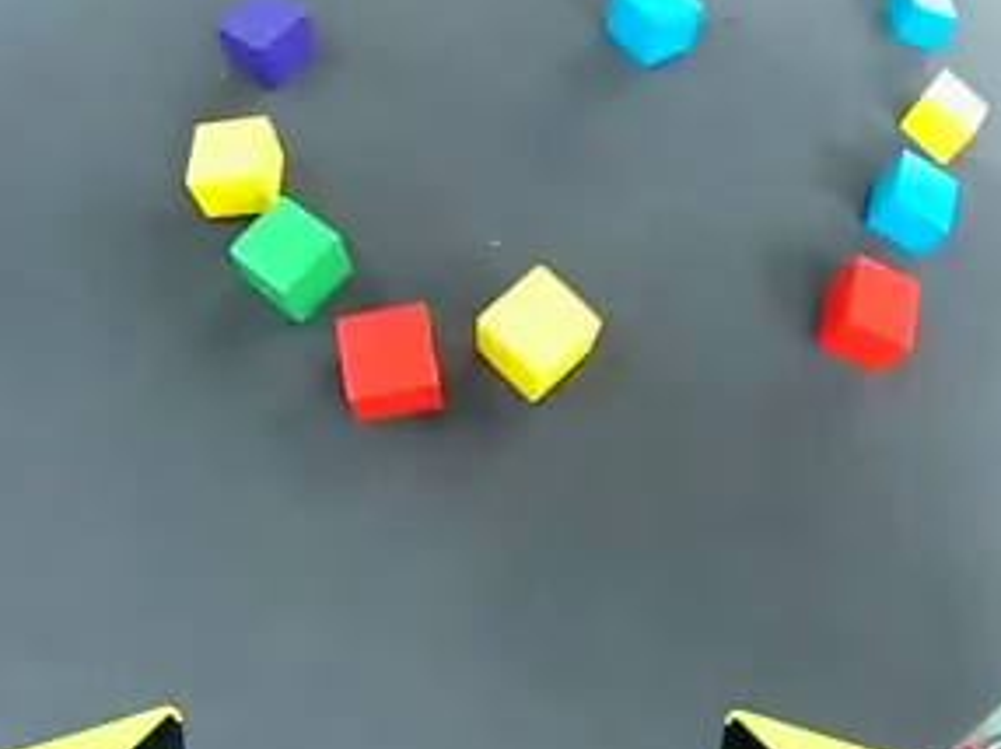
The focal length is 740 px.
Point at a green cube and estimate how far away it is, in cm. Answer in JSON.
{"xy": [295, 260], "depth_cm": 24.9}
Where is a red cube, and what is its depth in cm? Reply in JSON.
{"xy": [390, 365], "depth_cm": 24.0}
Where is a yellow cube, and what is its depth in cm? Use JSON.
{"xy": [537, 330], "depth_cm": 24.0}
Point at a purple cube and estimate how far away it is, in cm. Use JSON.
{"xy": [264, 33], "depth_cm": 27.6}
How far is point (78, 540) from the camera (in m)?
0.261
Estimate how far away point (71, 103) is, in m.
0.309
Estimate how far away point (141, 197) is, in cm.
29.3
